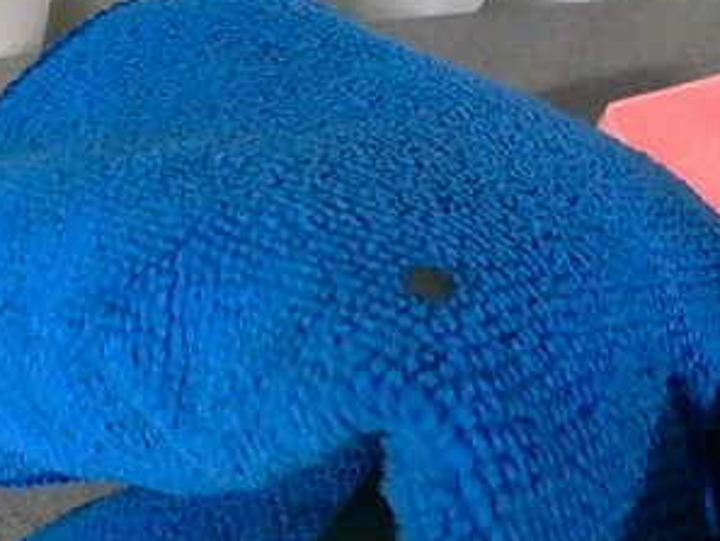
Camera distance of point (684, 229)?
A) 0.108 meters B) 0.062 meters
A) 0.108 meters
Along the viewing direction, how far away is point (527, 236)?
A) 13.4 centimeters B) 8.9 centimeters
B) 8.9 centimeters
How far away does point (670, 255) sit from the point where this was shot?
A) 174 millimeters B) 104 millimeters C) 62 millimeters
B) 104 millimeters
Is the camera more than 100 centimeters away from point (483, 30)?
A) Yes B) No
B) No
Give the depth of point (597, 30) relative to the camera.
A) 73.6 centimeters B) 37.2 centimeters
A) 73.6 centimeters
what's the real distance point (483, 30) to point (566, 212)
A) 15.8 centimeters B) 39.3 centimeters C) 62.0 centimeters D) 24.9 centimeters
C) 62.0 centimeters
